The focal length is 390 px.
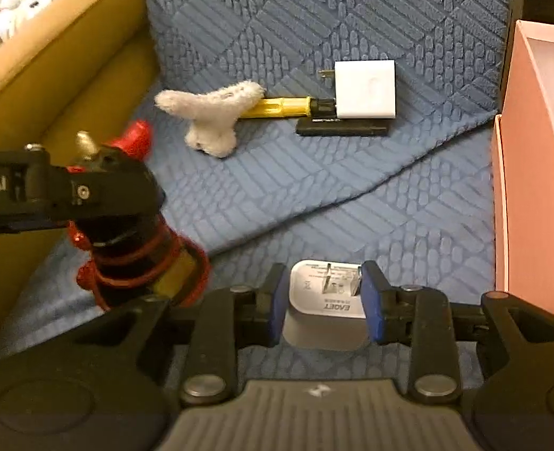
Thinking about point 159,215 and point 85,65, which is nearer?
point 159,215

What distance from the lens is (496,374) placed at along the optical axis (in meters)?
0.056

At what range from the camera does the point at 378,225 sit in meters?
0.268

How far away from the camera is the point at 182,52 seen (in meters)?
0.369

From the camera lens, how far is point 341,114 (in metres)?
0.322

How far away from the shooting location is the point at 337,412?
0.054 m

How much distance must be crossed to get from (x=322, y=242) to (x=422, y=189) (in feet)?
0.291

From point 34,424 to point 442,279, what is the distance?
23.3cm

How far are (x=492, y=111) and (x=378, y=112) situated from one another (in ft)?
0.349

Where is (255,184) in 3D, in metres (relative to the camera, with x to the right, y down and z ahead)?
(-0.018, -0.034, 0.319)

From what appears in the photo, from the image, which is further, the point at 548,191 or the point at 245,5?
the point at 245,5

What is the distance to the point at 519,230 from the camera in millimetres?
181

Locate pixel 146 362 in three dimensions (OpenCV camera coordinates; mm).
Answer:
(-26, 28, 71)

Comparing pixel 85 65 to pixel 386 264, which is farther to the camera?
pixel 85 65

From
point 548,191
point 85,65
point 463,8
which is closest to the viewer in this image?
point 548,191

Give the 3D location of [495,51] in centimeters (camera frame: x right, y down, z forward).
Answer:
(17.5, -13.7, 25.3)

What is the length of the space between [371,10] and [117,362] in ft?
1.036

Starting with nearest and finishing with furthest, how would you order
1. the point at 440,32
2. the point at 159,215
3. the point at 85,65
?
the point at 159,215 < the point at 440,32 < the point at 85,65

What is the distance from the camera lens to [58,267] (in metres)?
0.304

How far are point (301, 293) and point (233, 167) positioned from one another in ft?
0.727

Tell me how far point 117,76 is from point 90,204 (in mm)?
285

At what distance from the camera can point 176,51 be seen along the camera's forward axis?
368mm

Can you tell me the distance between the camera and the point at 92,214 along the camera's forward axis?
0.435ft
